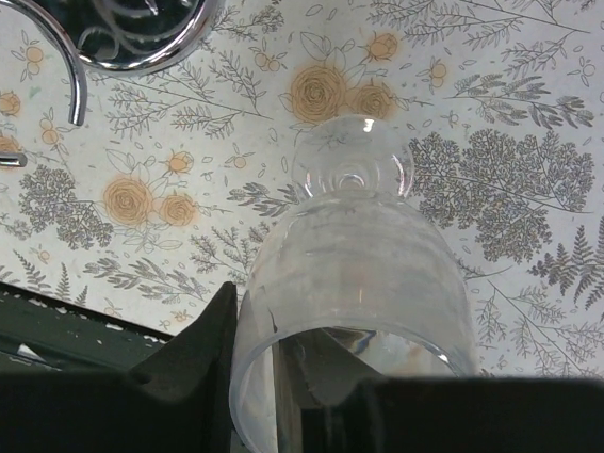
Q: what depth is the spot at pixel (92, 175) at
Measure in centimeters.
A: 35.7cm
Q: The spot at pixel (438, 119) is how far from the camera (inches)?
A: 14.1in
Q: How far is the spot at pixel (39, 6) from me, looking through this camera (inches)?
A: 11.9in
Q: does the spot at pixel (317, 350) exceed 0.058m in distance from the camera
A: yes
